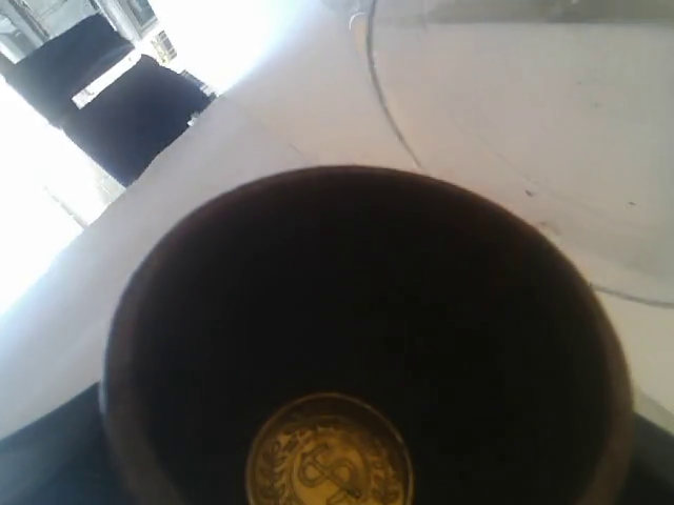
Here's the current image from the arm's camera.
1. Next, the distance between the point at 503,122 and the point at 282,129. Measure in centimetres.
About 33.1 cm.
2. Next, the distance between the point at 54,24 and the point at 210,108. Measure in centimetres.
About 143.6 cm.
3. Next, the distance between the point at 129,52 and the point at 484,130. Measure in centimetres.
About 105.2 cm.
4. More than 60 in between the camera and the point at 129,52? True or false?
False
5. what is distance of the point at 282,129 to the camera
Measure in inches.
23.3 in from the camera.
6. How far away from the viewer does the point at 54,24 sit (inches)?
About 68.5 in from the camera.
